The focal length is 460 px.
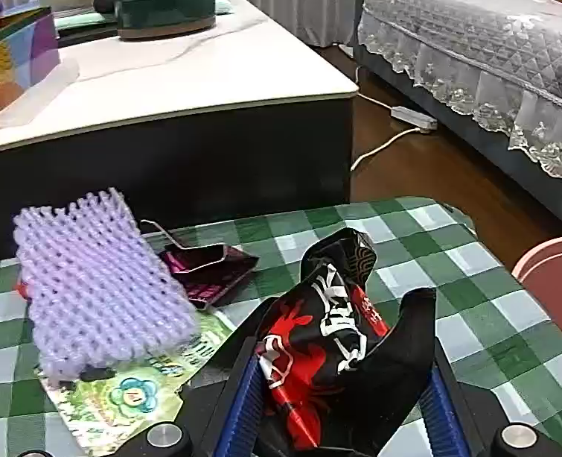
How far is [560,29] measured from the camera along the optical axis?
26.76 inches

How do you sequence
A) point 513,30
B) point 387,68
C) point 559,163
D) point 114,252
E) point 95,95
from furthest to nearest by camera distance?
point 387,68
point 513,30
point 559,163
point 95,95
point 114,252

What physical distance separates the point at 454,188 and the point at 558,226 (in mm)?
257

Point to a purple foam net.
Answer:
(97, 285)

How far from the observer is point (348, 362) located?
10.0 cm

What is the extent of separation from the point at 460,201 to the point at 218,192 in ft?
2.42

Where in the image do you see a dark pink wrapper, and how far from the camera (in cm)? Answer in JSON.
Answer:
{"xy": [206, 270], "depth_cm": 29.3}

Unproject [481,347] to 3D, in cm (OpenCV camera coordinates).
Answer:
(11.8, 7.1, 24.6)

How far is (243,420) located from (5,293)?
0.30m

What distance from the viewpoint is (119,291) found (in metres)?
0.26

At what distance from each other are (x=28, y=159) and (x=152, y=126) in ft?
0.32

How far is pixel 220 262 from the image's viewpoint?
29.2 centimetres

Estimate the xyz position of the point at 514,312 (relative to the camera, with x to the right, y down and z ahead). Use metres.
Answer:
(0.149, 0.055, 0.264)

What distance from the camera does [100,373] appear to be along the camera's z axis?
226 millimetres

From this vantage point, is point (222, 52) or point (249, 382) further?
point (222, 52)

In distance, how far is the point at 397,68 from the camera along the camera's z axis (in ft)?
4.36

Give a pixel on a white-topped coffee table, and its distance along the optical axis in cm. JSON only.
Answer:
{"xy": [166, 76], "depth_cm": 38.7}

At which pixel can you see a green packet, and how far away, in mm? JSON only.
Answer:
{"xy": [120, 396], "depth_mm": 216}

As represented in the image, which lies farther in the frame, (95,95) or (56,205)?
(95,95)

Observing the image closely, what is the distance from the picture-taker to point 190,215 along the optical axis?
357mm

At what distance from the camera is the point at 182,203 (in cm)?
35.0
